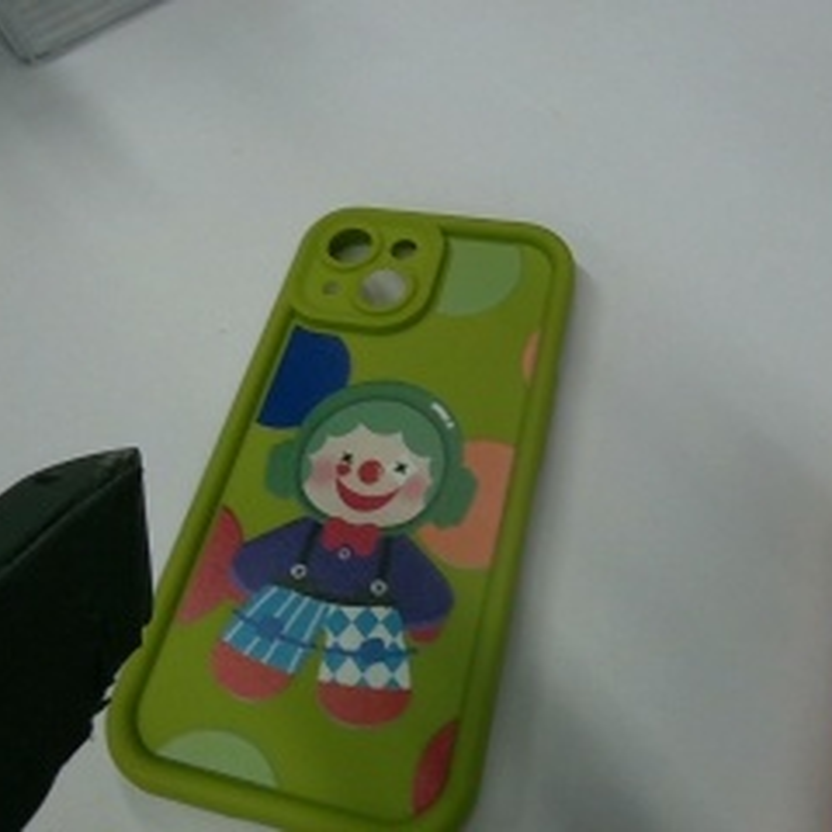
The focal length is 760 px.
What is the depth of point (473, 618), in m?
0.15
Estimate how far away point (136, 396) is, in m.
0.20
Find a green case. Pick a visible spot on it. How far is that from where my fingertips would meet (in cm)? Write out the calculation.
Where the fingertips would meet: at (499, 473), depth ≈ 11.2 cm
Green case: at (299, 715), depth ≈ 14.6 cm
Forward = object depth - fingertip depth = 14.6 - 11.2 = 3.4 cm
Right of the fingertips ≈ -3.6 cm
Down from the fingertips ≈ 5.0 cm
Straight-line distance = sqrt(forward^2 + right^2 + down^2) = sqrt(3.4^2 + (-3.6)^2 + 5.0^2) = 7.0 cm
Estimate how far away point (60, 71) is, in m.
0.28
